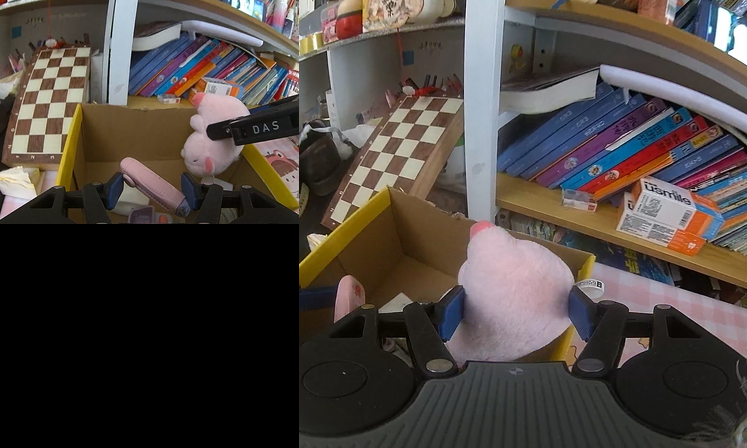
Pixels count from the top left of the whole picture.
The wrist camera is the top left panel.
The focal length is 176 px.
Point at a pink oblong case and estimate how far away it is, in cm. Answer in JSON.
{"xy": [153, 186], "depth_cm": 13.1}
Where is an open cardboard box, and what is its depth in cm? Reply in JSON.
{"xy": [129, 133], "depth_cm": 28.2}
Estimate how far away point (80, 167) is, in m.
0.230
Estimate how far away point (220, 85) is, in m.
0.434
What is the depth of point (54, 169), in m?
0.250
